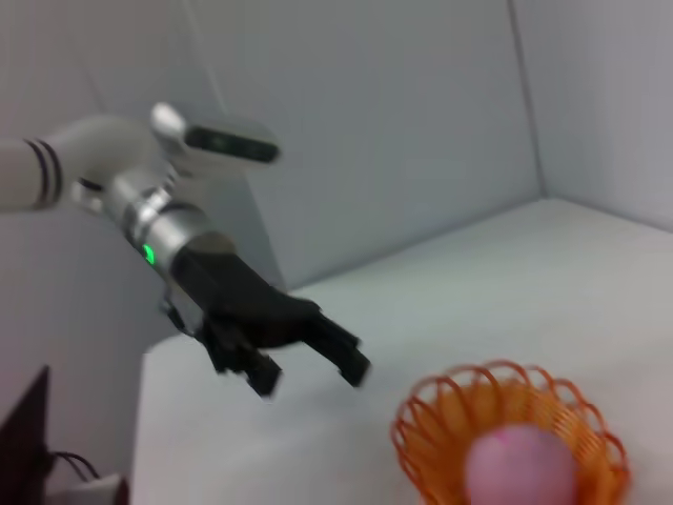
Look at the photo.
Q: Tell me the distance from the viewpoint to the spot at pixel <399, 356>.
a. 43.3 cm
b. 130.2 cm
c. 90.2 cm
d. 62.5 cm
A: d
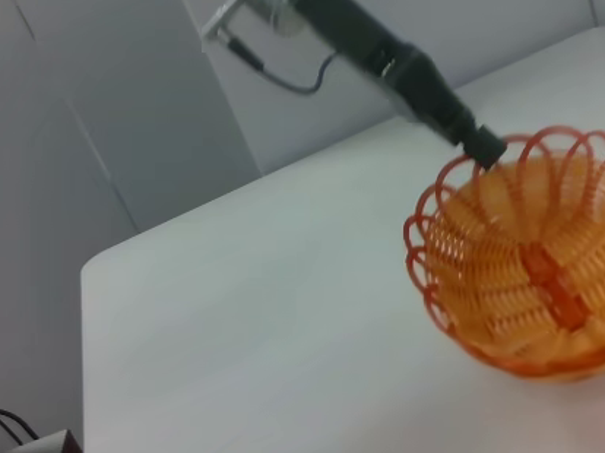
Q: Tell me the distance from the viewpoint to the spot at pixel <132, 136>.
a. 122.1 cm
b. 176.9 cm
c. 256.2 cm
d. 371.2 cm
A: a
